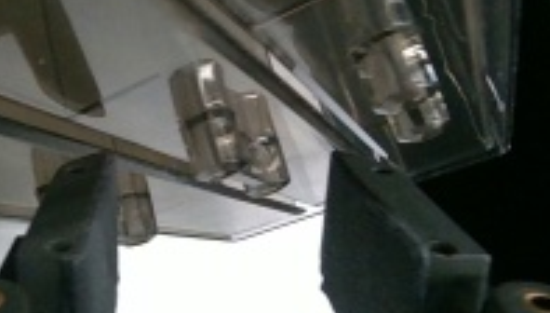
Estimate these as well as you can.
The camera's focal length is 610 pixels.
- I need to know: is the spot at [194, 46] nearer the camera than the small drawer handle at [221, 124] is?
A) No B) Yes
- B
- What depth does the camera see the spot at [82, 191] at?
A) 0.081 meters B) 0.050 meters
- A
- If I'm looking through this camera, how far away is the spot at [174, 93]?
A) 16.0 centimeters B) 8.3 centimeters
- B
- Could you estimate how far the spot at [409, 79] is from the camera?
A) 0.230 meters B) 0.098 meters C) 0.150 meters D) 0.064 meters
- B
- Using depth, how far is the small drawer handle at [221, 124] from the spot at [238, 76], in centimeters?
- 1.1 centimeters.
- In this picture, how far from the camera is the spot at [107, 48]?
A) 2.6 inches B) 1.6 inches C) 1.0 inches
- A
